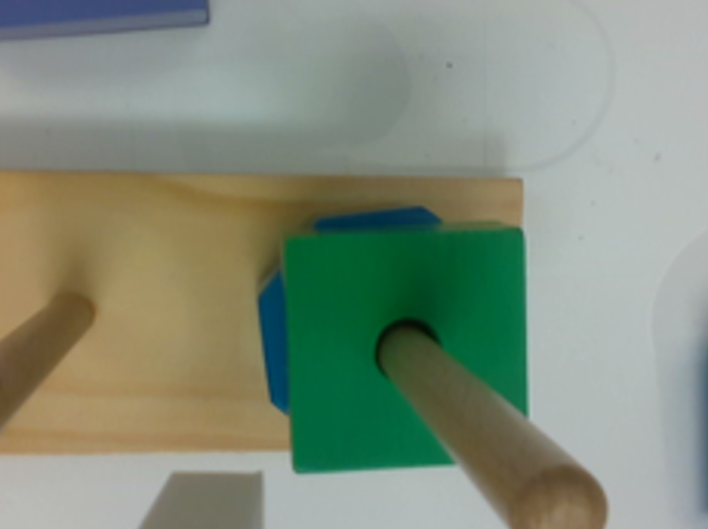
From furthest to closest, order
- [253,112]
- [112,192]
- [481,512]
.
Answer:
[481,512] → [253,112] → [112,192]

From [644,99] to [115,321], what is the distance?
0.611 ft

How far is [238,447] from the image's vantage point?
0.978 ft

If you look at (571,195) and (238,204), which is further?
(571,195)

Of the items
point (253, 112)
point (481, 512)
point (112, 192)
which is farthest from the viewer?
point (481, 512)

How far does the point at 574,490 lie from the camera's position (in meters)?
0.14

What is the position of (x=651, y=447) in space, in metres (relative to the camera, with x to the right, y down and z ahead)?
(0.101, 0.062, 0.331)

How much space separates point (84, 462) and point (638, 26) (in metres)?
0.23

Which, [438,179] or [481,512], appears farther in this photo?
[481,512]

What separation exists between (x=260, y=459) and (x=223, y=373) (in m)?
0.04

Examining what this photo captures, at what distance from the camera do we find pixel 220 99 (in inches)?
11.91

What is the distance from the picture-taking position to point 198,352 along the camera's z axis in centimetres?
29.2

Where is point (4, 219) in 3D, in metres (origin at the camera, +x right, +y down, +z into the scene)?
(-0.105, -0.013, 0.281)

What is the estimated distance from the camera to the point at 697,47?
31.8 centimetres

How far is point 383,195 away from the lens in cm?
29.5

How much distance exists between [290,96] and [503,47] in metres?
0.07

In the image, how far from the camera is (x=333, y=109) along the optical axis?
0.31 metres

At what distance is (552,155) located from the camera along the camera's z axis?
12.46 inches

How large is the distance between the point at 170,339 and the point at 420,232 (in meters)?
0.10

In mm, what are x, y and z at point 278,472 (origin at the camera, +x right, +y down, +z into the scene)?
(-25, 70, 317)

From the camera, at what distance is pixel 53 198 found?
28.2 centimetres

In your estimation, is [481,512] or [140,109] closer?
[140,109]

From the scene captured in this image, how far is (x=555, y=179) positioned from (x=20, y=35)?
17.7 cm
